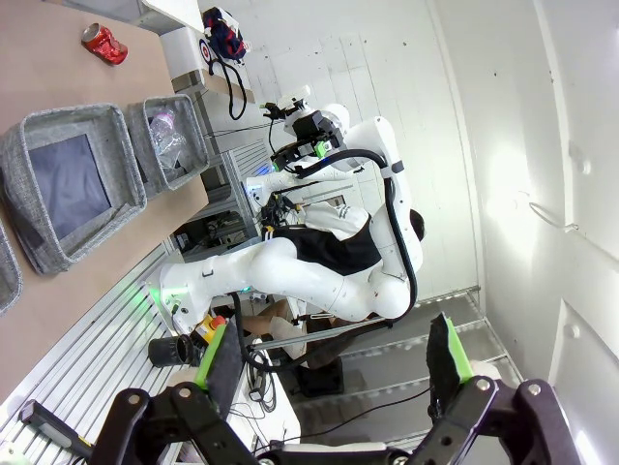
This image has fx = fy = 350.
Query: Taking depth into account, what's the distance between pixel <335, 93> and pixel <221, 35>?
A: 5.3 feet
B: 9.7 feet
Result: A: 5.3 feet
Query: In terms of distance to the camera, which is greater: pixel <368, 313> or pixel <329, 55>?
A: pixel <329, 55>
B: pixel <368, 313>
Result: A: pixel <329, 55>
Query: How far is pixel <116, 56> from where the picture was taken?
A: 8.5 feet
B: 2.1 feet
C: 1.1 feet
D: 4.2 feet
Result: B: 2.1 feet
